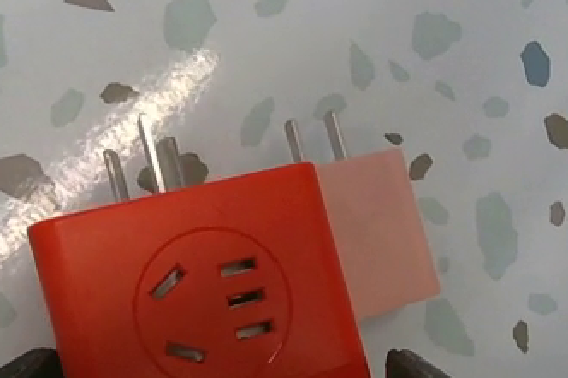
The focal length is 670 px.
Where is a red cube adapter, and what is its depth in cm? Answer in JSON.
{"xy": [201, 305], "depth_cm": 12.7}
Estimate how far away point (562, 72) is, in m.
0.23
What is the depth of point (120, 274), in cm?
12.3
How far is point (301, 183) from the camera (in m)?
0.14
